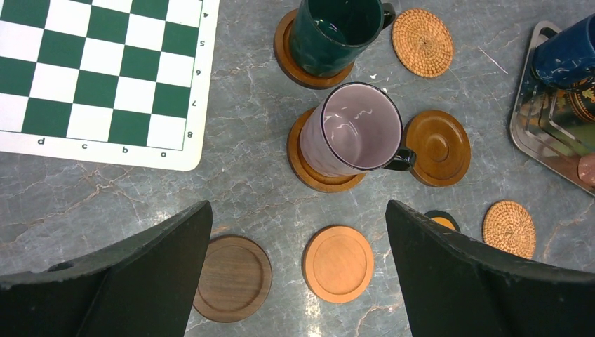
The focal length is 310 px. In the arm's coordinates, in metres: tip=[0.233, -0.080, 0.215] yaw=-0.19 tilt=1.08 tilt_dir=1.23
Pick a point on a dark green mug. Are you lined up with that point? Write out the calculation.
Dark green mug: pixel (337, 27)
Going straight down, the gripper lands at: (249, 217)
Error right in the picture ≈ 0.101 m
Error up in the picture ≈ 0.241 m
Picture right, in the arm's axes = (cos(yaw), sin(yaw)) = (cos(-0.19), sin(-0.19)) = (0.982, -0.189)
Picture up, in the arm's axes = (-sin(yaw), cos(yaw)) = (0.189, 0.982)
Move = error right × picture right + error up × picture up = 0.101 × (0.982, -0.189) + 0.241 × (0.189, 0.982) = (0.145, 0.218) m
New position = tip + move = (0.233, -0.080) + (0.145, 0.218) = (0.378, 0.138) m
Length of the move = √(0.145² + 0.218²) = 0.262 m
Lined up (within 0.02 m)? 0.262 ≥ 0.02, so no
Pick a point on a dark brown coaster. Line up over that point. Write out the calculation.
Dark brown coaster: pixel (315, 82)
Going straight down, the gripper lands at: (249, 217)
Error right in the picture ≈ 0.074 m
Error up in the picture ≈ 0.167 m
Picture right, in the arm's axes = (cos(yaw), sin(yaw)) = (cos(-0.19), sin(-0.19)) = (0.982, -0.189)
Picture up, in the arm's axes = (-sin(yaw), cos(yaw)) = (0.189, 0.982)
Move = error right × picture right + error up × picture up = 0.074 × (0.982, -0.189) + 0.167 × (0.189, 0.982) = (0.104, 0.150) m
New position = tip + move = (0.233, -0.080) + (0.104, 0.150) = (0.337, 0.070) m
Length of the move = √(0.104² + 0.150²) = 0.183 m
Already lined up (within 0.02 m)? 0.183 ≥ 0.02, so no
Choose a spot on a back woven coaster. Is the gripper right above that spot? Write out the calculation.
Back woven coaster: pixel (422, 40)
Going straight down, the gripper lands at: (249, 217)
Error right in the picture ≈ 0.244 m
Error up in the picture ≈ 0.261 m
Picture right, in the arm's axes = (cos(yaw), sin(yaw)) = (cos(-0.19), sin(-0.19)) = (0.982, -0.189)
Picture up, in the arm's axes = (-sin(yaw), cos(yaw)) = (0.189, 0.982)
Move = error right × picture right + error up × picture up = 0.244 × (0.982, -0.189) + 0.261 × (0.189, 0.982) = (0.289, 0.210) m
New position = tip + move = (0.233, -0.080) + (0.289, 0.210) = (0.522, 0.130) m
Length of the move = √(0.289² + 0.210²) = 0.357 m
Lined up (within 0.02 m)? 0.357 ≥ 0.02, so no
